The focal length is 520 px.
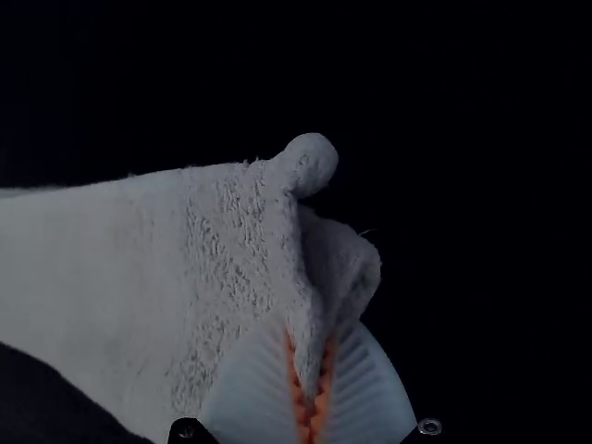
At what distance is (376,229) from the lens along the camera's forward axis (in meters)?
0.20
